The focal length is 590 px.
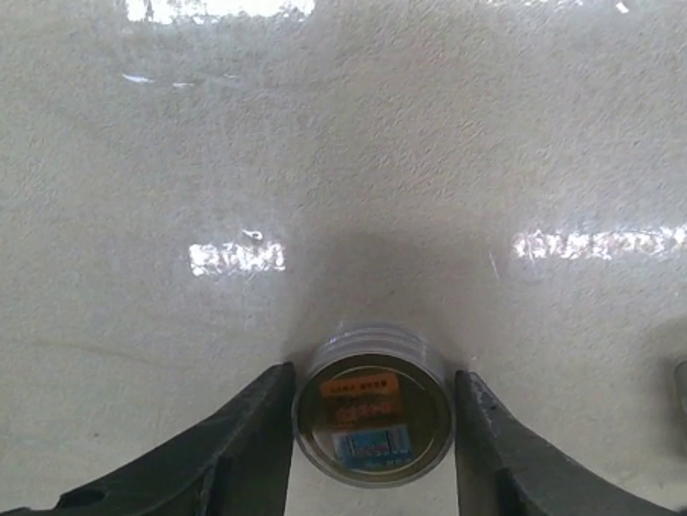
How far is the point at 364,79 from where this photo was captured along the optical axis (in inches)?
5.05

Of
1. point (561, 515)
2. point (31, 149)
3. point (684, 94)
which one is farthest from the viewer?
point (31, 149)

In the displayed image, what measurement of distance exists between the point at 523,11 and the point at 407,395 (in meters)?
0.084

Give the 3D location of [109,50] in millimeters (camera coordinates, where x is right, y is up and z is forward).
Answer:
(-49, 44, 133)

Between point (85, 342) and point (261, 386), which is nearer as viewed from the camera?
point (261, 386)

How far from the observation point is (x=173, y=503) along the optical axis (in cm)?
7.1

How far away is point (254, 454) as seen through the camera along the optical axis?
0.338ft

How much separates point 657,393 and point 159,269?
0.128 meters

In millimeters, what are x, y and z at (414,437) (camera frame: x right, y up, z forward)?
(16, -41, 131)

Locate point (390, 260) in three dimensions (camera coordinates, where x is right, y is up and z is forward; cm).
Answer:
(1.1, -0.1, 14.0)

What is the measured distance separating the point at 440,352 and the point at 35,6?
4.61 inches

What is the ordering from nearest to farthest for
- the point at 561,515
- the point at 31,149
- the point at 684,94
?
the point at 561,515
the point at 684,94
the point at 31,149

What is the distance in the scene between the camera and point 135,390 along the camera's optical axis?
159 mm

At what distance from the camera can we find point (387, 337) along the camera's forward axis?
0.137m

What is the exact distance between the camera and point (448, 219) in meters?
0.135

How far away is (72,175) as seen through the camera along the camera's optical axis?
143 mm

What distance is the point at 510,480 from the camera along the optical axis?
0.252 ft

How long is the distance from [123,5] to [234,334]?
7.7 centimetres

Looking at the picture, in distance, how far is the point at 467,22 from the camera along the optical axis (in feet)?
0.401

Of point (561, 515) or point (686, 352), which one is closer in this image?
point (561, 515)

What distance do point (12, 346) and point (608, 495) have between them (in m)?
0.148

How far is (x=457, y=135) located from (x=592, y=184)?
3.2cm

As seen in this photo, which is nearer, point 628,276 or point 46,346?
point 628,276
